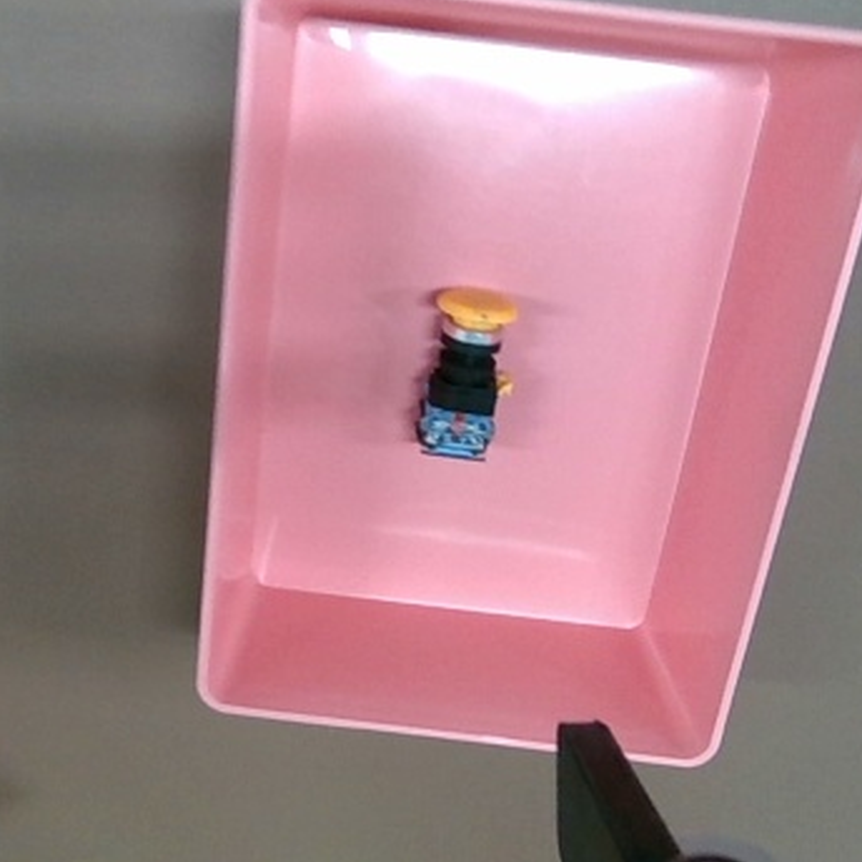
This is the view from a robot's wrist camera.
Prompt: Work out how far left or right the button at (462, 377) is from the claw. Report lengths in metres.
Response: 0.074 meters right

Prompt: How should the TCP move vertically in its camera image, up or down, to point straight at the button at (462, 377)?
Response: up

